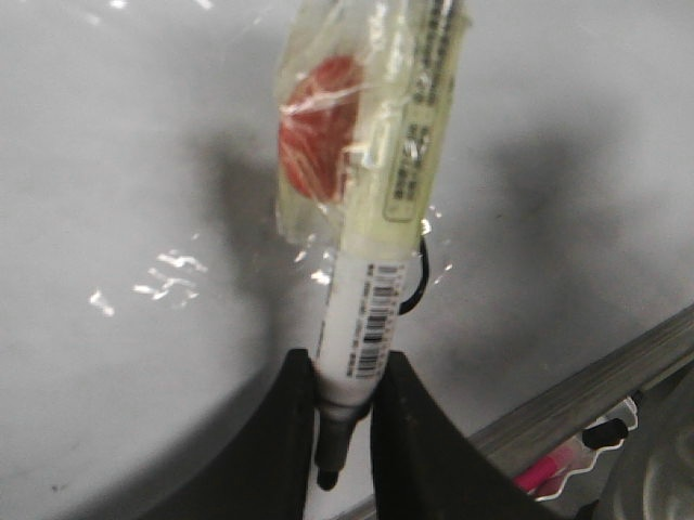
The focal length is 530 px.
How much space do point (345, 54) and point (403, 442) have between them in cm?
6.1

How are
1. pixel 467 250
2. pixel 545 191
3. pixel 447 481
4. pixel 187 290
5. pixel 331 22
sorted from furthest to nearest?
pixel 545 191, pixel 467 250, pixel 187 290, pixel 331 22, pixel 447 481

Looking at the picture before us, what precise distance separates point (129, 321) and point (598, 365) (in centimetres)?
18.9

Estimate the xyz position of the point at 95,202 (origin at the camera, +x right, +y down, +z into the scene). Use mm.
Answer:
(-51, -7, 108)

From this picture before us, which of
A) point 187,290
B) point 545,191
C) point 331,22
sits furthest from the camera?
point 545,191

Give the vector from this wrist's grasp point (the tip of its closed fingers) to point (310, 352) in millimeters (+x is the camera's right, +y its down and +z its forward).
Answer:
(-9, -4, 21)

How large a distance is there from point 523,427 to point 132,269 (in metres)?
0.14

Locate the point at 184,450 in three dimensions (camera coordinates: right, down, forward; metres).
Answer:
(-0.036, 0.047, 0.119)

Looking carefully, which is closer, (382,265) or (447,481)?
(447,481)

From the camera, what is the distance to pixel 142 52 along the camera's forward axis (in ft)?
0.37

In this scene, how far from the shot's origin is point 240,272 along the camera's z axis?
0.13 meters

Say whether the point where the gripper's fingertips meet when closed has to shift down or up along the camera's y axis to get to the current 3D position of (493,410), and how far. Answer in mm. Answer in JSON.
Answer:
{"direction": "down", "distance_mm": 24}

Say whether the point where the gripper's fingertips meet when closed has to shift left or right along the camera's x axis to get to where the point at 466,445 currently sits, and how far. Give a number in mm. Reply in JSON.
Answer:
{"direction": "right", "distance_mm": 18}

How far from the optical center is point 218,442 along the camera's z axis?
12.4cm

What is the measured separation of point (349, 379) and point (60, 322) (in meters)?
0.06

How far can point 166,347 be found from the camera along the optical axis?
4.57 inches

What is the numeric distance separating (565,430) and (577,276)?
0.06m

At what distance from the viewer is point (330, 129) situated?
89 millimetres

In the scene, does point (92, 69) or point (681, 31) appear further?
point (681, 31)

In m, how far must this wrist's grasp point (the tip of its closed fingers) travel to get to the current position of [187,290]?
0.04

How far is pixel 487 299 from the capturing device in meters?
0.18

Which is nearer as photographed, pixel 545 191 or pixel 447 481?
pixel 447 481

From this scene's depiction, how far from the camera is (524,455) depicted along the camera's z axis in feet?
0.60

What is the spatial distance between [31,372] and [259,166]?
63 millimetres

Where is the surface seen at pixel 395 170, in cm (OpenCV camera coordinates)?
(0.8, -1.1, 8.7)

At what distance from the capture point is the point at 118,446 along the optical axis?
4.38 inches

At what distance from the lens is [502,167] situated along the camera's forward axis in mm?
181
